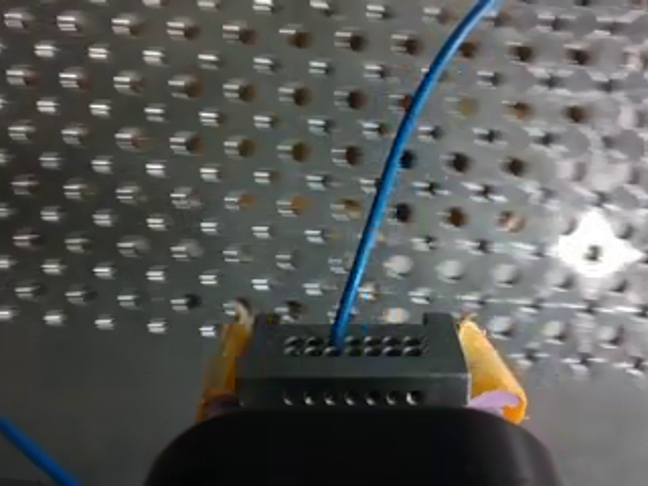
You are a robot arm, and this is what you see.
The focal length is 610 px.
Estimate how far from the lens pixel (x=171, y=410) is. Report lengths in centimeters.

23.9 centimeters

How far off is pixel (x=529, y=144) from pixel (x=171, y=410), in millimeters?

169 millimeters

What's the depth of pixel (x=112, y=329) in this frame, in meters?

0.237 meters

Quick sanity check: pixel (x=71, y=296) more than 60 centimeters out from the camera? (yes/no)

no

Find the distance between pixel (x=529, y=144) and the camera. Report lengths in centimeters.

22.0 centimeters

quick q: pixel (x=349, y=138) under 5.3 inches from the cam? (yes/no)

no

